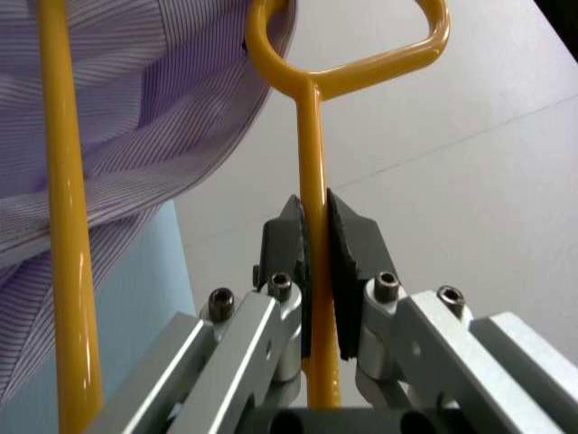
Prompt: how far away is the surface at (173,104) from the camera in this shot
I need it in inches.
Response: 7 in

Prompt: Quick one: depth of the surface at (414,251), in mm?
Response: 645 mm

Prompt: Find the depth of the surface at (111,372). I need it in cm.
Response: 42 cm

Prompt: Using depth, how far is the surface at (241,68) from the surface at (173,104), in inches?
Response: 2 in

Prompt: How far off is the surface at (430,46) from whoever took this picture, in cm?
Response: 16 cm

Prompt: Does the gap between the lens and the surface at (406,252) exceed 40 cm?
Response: Yes

